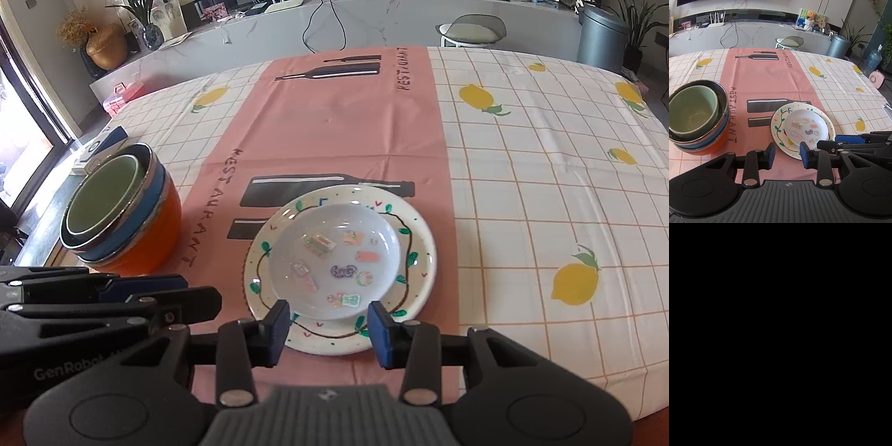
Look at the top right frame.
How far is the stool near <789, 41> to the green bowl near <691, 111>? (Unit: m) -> 1.276
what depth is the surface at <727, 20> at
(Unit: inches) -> 45.9
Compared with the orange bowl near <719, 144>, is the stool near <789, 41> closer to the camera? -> No
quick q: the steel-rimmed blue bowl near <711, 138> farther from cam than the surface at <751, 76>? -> No
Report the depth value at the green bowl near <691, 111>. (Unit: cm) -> 19.1
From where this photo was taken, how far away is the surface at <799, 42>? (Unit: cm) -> 124.2
